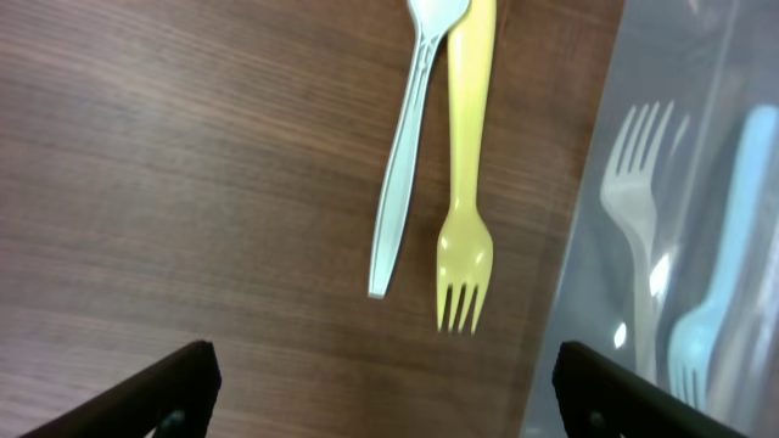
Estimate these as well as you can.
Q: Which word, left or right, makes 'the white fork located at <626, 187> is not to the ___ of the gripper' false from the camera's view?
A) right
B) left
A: A)
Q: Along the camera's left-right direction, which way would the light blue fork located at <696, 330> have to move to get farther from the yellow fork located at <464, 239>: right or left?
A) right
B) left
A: A)
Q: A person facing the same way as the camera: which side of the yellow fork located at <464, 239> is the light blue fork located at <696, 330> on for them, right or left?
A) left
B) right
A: B)
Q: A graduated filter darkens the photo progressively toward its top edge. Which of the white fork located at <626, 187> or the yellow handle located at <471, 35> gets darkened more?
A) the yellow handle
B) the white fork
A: A)
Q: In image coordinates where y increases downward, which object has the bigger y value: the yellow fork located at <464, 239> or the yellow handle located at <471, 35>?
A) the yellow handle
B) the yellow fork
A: B)
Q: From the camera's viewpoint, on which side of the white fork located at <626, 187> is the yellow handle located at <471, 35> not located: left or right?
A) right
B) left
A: A)
